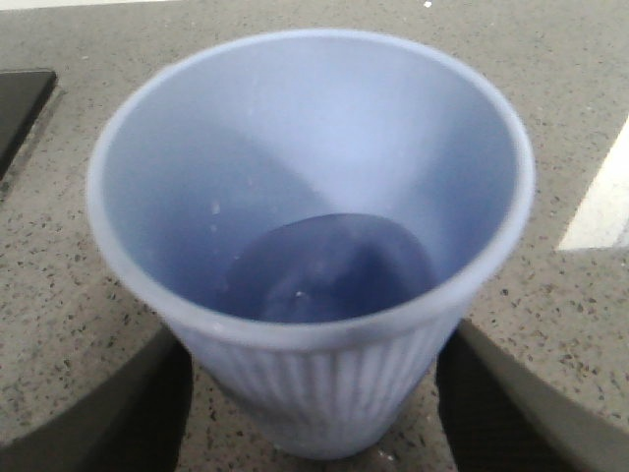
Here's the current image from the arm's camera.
Could you estimate how far the pale cup at <314, 237> is from the camera? In centimeters, please. Round it. 15
Please estimate how far the pale cup at <314, 237> lies from the spot at <557, 272>. In centimeters, please. Round it. 11
What's the depth to the spot at <257, 337>? In centimeters, please. Round it. 7
Could you work out the distance between the spot at <410, 68> and the spot at <170, 185>? In centimeters, please. Round it. 6
